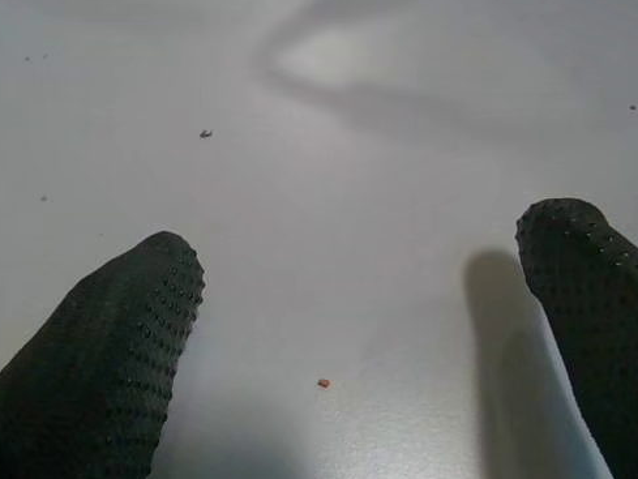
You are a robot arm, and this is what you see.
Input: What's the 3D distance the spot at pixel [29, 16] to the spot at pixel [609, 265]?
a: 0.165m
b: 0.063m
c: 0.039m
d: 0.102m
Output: a
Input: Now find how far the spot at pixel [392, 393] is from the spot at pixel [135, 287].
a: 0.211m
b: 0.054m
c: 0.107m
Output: b
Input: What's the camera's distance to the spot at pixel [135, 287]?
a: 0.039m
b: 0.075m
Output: b
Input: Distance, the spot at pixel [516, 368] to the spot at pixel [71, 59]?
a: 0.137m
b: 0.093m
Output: a
